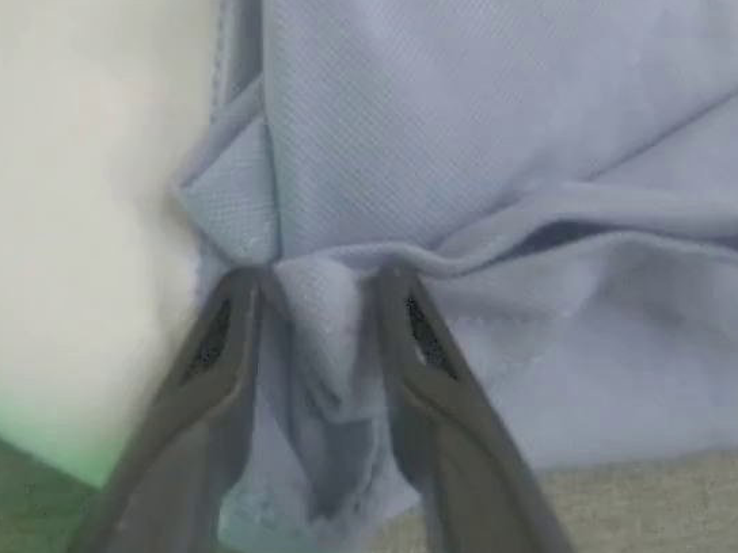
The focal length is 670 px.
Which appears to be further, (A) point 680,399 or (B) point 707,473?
(B) point 707,473

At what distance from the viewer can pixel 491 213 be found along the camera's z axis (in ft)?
0.371

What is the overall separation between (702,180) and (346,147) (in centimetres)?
7.1

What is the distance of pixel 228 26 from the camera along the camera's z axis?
114mm

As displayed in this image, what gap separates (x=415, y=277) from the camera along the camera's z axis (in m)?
0.103

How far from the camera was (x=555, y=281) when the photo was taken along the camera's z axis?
0.357ft

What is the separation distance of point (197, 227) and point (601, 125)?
0.077 metres

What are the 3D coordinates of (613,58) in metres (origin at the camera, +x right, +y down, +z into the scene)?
(0.046, -0.042, 0.129)

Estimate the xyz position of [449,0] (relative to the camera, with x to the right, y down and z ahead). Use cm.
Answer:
(1.4, -4.8, 11.6)

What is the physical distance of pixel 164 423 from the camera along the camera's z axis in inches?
2.89

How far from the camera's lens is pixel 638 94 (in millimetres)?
132

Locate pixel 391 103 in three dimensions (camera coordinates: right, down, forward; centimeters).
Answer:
(0.3, -2.8, 10.6)

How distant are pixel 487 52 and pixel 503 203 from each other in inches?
1.06

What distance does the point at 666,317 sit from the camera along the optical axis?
13.7 centimetres

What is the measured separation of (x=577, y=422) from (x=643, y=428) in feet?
0.055

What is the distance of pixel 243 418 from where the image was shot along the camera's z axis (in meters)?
0.080

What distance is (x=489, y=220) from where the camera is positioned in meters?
0.111

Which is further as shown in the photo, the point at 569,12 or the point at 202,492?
the point at 569,12

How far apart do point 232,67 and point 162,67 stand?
12 millimetres

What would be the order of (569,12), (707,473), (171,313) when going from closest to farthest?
(171,313)
(569,12)
(707,473)

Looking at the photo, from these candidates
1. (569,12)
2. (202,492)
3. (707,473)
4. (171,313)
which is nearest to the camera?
(202,492)

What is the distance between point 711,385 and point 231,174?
0.350ft

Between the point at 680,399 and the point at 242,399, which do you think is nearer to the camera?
the point at 242,399
